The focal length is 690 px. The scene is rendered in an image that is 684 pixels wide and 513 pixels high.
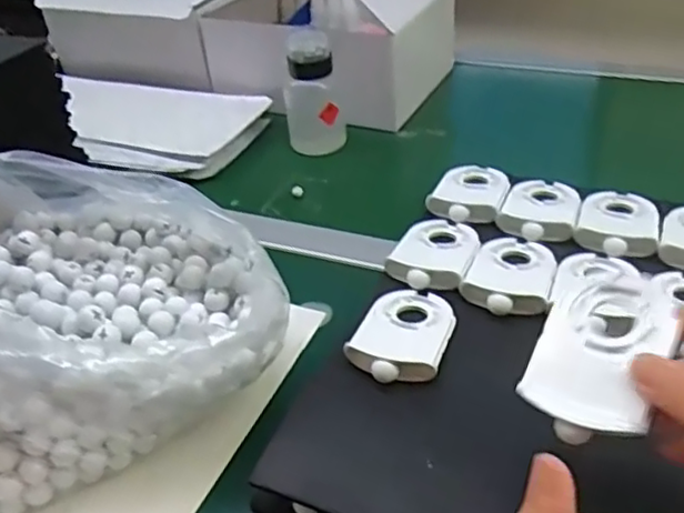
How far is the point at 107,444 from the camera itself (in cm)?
39.9

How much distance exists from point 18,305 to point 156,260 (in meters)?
0.094

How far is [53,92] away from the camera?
60.2 centimetres

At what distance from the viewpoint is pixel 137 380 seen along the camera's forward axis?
38.1 centimetres

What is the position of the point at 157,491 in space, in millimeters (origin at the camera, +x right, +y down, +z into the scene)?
(-110, 140, 413)

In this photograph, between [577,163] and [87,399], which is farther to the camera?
[577,163]

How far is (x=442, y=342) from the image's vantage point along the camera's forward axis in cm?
44.3

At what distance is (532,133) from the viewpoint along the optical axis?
1.973 meters

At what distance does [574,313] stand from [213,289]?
0.234 metres

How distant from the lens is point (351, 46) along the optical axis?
0.719 metres

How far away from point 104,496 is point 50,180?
0.220 meters

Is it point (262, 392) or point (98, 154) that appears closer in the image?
point (262, 392)

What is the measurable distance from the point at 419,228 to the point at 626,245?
154 mm

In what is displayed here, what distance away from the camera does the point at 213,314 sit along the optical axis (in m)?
0.458

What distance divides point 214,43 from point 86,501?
585 mm

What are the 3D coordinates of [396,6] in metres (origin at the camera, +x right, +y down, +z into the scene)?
(0.059, -0.270, 0.747)

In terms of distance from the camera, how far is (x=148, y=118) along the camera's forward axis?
78.7 cm

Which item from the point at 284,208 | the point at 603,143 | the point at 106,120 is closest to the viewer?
the point at 284,208

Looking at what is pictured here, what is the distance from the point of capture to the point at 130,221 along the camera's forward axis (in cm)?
51.6

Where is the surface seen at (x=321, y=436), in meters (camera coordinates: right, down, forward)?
(-0.012, 0.104, 0.398)

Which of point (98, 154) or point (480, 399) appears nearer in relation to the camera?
point (480, 399)

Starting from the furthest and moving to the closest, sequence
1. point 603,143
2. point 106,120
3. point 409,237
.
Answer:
point 603,143, point 106,120, point 409,237

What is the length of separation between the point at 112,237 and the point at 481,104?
1.614 meters
